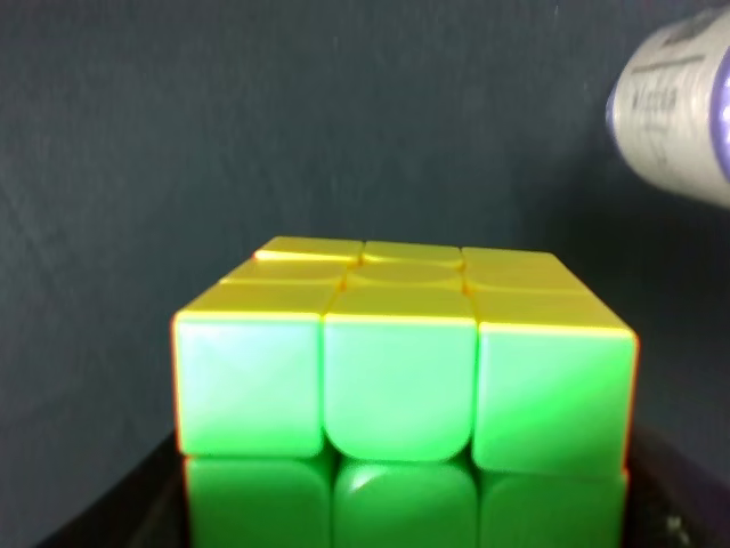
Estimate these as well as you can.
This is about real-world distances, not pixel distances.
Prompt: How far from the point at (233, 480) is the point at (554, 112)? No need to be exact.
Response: about 23 centimetres

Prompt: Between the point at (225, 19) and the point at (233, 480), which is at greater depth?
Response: the point at (225, 19)

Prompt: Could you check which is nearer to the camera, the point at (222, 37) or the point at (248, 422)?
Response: the point at (248, 422)

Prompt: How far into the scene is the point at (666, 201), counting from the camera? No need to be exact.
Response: about 28 centimetres

